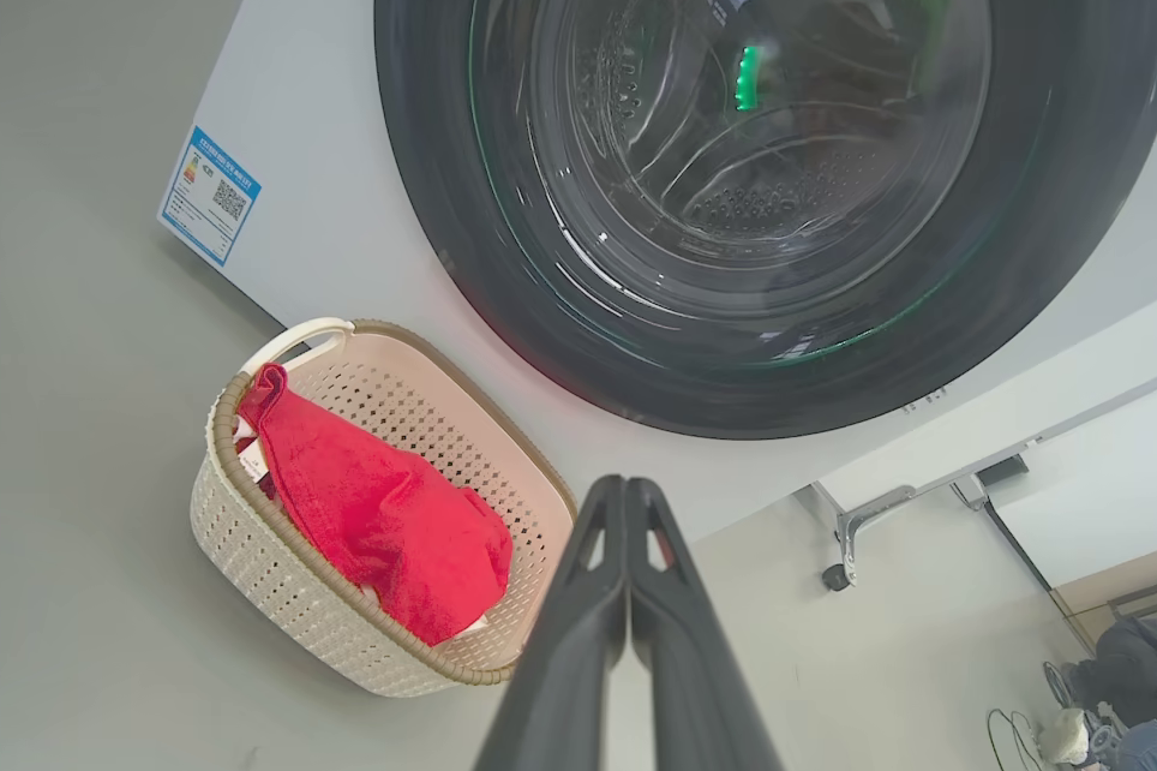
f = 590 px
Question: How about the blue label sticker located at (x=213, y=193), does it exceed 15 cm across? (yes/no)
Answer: no

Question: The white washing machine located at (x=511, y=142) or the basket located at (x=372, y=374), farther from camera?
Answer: I think the basket.

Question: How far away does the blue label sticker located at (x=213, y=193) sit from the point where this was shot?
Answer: 49.9 cm, roughly.

